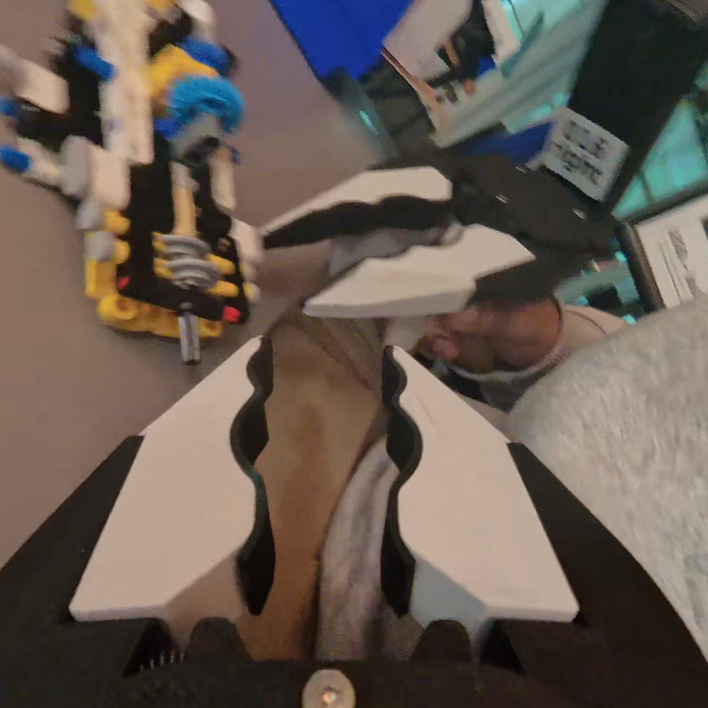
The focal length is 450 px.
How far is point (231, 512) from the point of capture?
7.4cm

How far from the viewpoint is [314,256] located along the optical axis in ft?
0.947

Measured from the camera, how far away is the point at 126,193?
13.0cm

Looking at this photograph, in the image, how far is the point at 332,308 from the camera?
6.28 inches

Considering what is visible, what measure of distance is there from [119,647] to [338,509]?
0.163 m

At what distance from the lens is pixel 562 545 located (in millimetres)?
71

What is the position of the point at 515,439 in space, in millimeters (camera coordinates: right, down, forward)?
(85, 47, 239)

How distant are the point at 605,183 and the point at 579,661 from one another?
0.219m

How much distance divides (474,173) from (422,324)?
81 mm

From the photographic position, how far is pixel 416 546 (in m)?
0.070

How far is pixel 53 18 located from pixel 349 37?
30.4cm

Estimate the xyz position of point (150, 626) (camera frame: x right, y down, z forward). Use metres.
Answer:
(-0.028, 0.037, 0.057)

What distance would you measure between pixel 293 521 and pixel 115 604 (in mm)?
136

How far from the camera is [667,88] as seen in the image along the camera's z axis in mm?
182

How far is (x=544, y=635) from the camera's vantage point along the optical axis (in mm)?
58

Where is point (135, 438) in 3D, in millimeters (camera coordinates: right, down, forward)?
(-45, 18, 90)

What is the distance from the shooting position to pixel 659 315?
0.875 ft
